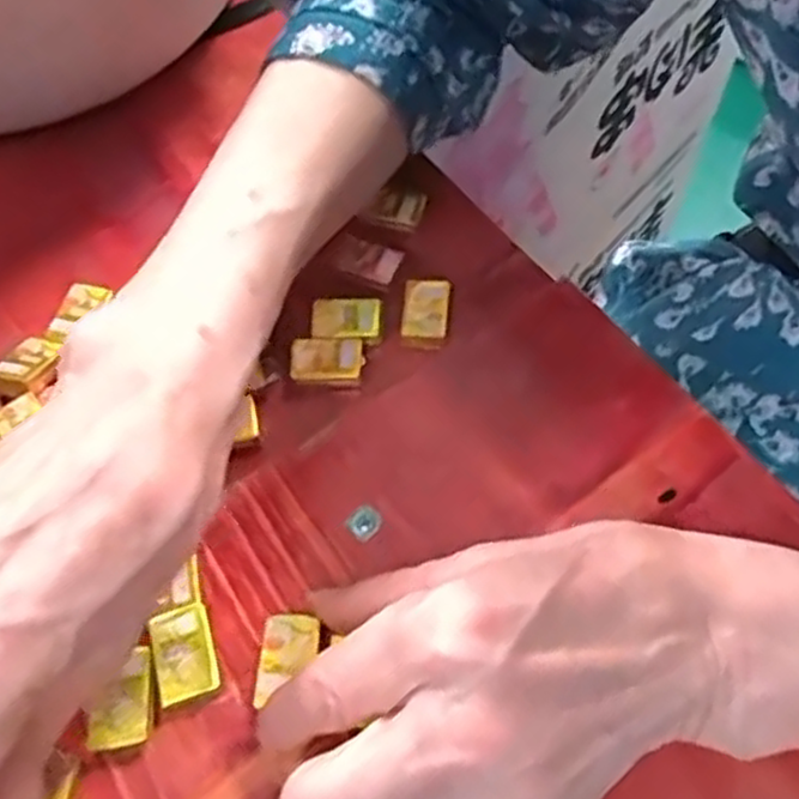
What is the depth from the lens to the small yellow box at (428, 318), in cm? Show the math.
Opposite edges: (426, 279), (426, 348)
Real size across the line of sight ~ 2.6 cm
Size in the image = 348 - 279 = 69 px
Focal length ~ 850 px
Depth = focal length * real size / size in the image = 850 * 2.6 / 69 = 32.0 cm
